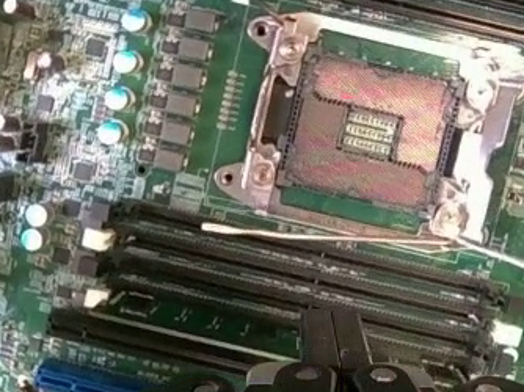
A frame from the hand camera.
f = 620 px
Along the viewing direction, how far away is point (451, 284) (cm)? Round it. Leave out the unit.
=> 23
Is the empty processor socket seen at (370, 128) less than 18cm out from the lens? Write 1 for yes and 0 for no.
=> 0
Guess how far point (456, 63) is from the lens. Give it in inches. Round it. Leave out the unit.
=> 9
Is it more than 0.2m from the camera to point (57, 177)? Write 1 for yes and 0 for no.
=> 1
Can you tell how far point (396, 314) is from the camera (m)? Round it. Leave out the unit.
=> 0.23
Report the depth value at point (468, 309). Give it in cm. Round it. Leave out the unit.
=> 23
